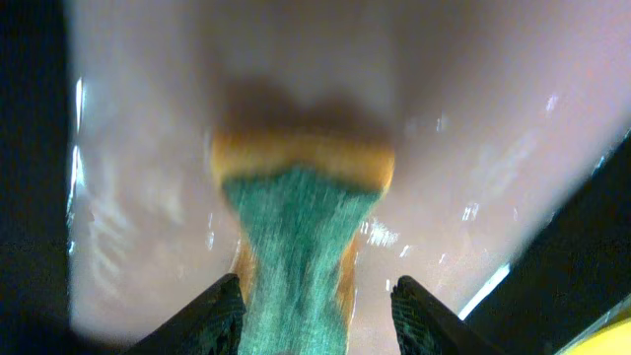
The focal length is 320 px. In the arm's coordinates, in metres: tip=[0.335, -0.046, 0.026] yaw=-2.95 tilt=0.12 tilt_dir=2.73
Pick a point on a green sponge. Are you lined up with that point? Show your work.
Green sponge: at (295, 266)
Where the gripper would land: (310, 249)
Error right in the picture ≈ -0.005 m
Error up in the picture ≈ -0.007 m
Picture right, in the arm's axes = (cos(yaw), sin(yaw)) = (cos(-2.95), sin(-2.95)) = (-0.982, -0.190)
Picture up, in the arm's axes = (-sin(yaw), cos(yaw)) = (0.190, -0.982)
Move = error right * picture right + error up * picture up = -0.005 * (-0.982, -0.190) + (-0.007) * (0.190, -0.982) = (0.004, 0.008) m
Target = tip + move = (0.335, -0.046) + (0.004, 0.008) = (0.339, -0.038) m
Distance to move = sqrt(0.004^2 + 0.008^2) = 0.009 m
Lined up (within 0.02 m)? 0.009 < 0.02, so yes
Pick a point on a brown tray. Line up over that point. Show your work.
Brown tray: at (148, 148)
Where the gripper would land: (310, 249)
Error right in the picture ≈ -0.050 m
Error up in the picture ≈ 0.034 m
Picture right, in the arm's axes = (cos(yaw), sin(yaw)) = (cos(-2.95), sin(-2.95)) = (-0.982, -0.190)
Picture up, in the arm's axes = (-sin(yaw), cos(yaw)) = (0.190, -0.982)
Move = error right * picture right + error up * picture up = -0.050 * (-0.982, -0.190) + 0.034 * (0.190, -0.982) = (0.056, -0.024) m
Target = tip + move = (0.335, -0.046) + (0.056, -0.024) = (0.391, -0.070) m
Distance to move = sqrt(0.056^2 + (-0.024)^2) = 0.061 m
Lined up to begin with (within 0.02 m)? 0.061 >= 0.02, so no
